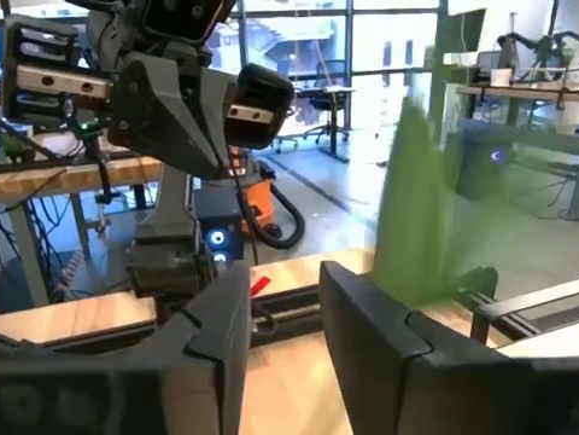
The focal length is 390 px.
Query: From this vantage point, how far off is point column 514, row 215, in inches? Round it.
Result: 111 inches
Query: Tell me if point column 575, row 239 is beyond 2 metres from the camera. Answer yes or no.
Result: Yes
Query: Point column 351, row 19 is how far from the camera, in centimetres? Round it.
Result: 444 centimetres
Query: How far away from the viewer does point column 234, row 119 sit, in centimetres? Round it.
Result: 27 centimetres
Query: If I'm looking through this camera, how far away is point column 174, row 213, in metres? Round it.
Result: 0.40 metres
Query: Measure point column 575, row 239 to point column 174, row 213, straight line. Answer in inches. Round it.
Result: 108 inches
